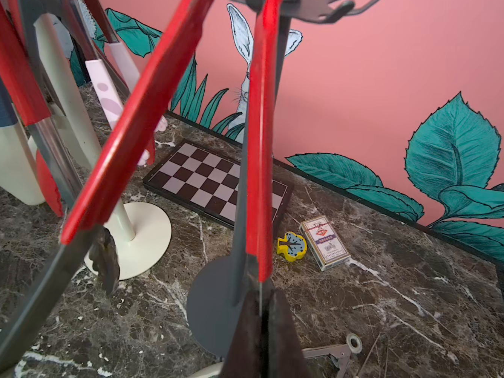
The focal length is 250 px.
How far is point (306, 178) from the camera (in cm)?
63.5
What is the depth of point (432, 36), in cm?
41.5
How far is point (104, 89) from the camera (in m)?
0.214
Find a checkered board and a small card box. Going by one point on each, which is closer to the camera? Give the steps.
Checkered board: at (195, 177), depth ~ 52.9 cm
Small card box: at (330, 253), depth ~ 46.8 cm
Depths: 46.8 < 52.9
Answer: small card box
